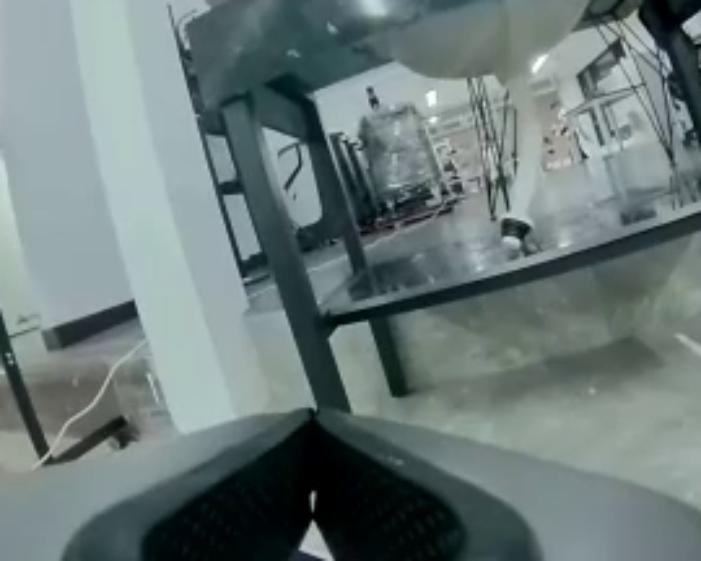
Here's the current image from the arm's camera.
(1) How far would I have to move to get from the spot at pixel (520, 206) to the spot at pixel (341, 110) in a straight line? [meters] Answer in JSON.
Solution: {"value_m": 5.064}
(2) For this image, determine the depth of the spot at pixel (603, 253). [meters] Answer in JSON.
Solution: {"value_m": 0.504}
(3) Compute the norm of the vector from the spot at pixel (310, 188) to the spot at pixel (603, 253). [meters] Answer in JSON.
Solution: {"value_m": 3.019}
